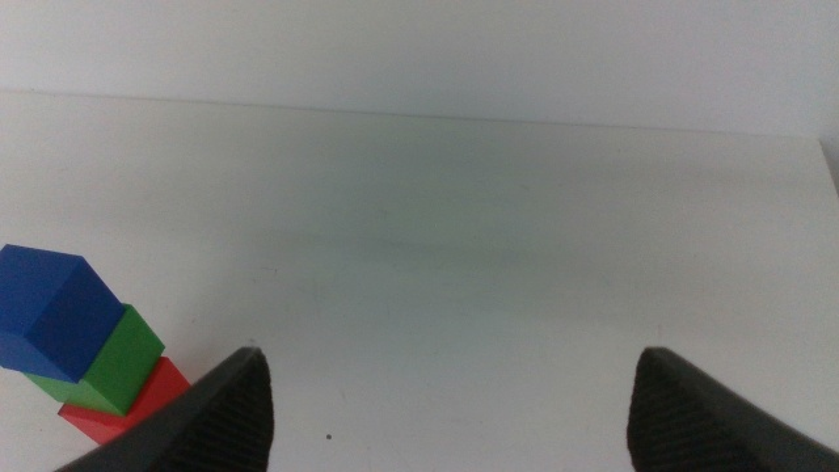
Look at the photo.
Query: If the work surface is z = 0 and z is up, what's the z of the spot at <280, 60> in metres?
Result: 0.060 m
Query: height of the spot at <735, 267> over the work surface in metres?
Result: 0.000 m
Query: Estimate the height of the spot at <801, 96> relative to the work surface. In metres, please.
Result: 0.046 m
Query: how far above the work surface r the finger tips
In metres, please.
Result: 0.272 m
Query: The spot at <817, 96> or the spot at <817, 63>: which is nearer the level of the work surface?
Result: the spot at <817, 96>
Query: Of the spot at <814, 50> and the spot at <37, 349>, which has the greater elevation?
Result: the spot at <37, 349>
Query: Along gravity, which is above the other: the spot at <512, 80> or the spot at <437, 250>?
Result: the spot at <512, 80>
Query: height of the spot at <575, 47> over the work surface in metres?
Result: 0.086 m
